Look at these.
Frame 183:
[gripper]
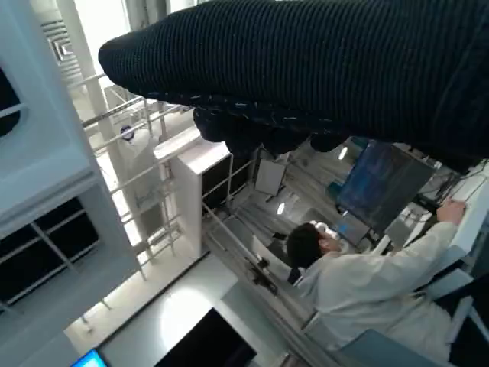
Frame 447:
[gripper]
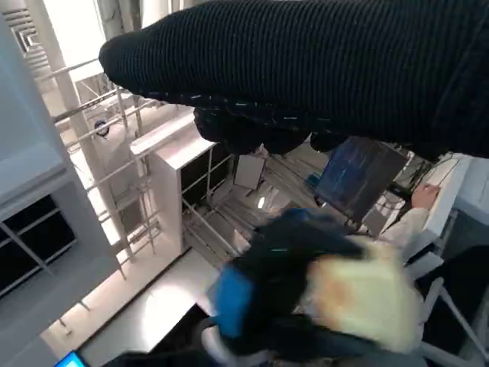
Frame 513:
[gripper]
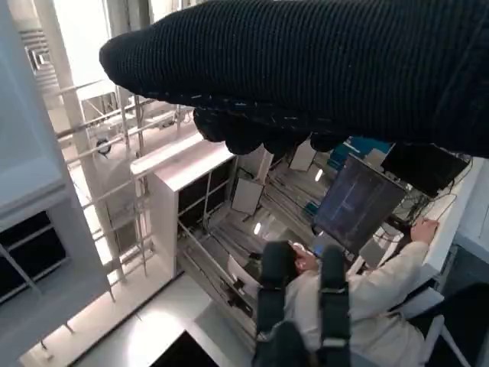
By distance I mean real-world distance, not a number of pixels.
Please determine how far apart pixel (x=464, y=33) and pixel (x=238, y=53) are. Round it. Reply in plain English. Straight line: 0.04 m.
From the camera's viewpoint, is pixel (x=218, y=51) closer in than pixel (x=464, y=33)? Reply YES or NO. NO
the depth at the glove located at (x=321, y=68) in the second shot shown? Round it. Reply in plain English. The camera is 0.07 m from the glove located at (x=321, y=68) in the second shot shown.
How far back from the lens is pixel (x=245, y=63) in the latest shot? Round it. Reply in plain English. Around 0.07 m.
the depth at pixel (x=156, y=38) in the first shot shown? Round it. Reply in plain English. The camera is 0.08 m from pixel (x=156, y=38) in the first shot shown.
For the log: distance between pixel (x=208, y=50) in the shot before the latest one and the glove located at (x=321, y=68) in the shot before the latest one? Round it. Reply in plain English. Around 0.03 m, point to point.
